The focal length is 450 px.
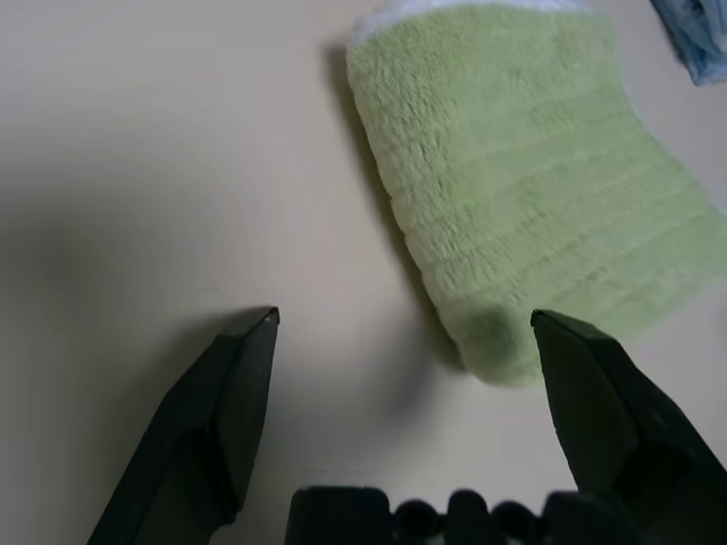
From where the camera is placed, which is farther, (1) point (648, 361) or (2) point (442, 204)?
(1) point (648, 361)

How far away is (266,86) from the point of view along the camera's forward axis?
145 millimetres

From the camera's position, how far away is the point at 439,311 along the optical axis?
0.15 m

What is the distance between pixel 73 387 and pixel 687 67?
1.497ft

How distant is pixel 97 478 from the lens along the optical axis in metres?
0.10

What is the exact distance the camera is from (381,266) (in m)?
0.15

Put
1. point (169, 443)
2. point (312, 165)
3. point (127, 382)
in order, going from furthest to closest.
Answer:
point (312, 165) → point (127, 382) → point (169, 443)

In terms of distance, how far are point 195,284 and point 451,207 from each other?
8.3 centimetres

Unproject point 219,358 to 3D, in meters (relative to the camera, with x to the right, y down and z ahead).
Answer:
(-0.029, 0.017, 0.090)

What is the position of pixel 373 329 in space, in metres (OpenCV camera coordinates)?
(0.003, 0.017, 0.141)

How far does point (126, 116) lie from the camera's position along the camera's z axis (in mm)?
120

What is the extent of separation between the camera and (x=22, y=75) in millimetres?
110

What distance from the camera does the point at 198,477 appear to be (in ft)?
0.25

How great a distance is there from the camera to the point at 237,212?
5.05 inches

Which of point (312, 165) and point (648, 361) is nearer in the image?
point (312, 165)

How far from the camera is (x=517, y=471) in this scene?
159 millimetres

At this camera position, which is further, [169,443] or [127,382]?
[127,382]

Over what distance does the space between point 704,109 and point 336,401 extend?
395 millimetres

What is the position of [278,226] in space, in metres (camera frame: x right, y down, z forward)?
(-0.025, -0.015, 0.134)

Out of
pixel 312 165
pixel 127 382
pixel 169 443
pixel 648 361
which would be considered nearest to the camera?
pixel 169 443

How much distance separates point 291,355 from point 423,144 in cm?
8.1

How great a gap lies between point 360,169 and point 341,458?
0.304 ft
